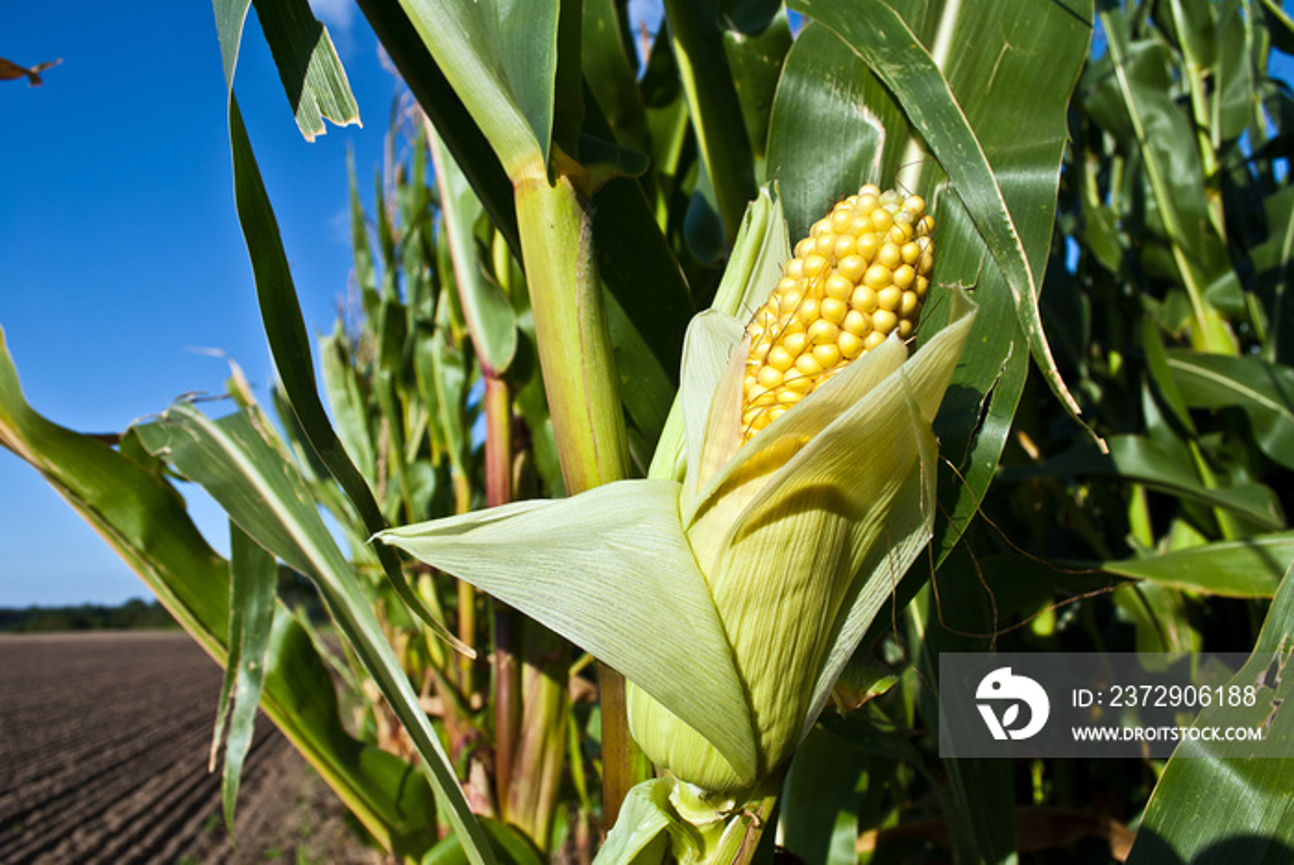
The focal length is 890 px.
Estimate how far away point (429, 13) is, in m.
0.306
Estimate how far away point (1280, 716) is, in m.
0.331
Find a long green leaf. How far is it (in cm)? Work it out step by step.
Location: (296, 352)
Edges: (230, 102), (468, 651)
Apparent size = sqrt((468 - 230)**2 + (651 - 102)**2) = 598 px
Actual size ~ 20.5 cm
Distance = focal length * actual size / apparent size = 890 * 20.5 / 598 = 30.5 cm
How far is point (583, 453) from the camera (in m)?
0.314
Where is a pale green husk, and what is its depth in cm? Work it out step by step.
Location: (729, 542)
Edges: (601, 658), (973, 309)
Apparent size = sqrt((973 - 601)**2 + (658 - 309)**2) = 510 px
Actual size ~ 15.6 cm
Distance = focal length * actual size / apparent size = 890 * 15.6 / 510 = 27.2 cm
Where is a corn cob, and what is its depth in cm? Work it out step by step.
Location: (838, 300)
Edges: (742, 427), (919, 196)
Apparent size = sqrt((919 - 742)**2 + (427 - 196)**2) = 291 px
Actual size ~ 9.3 cm
Distance = focal length * actual size / apparent size = 890 * 9.3 / 291 = 28.4 cm
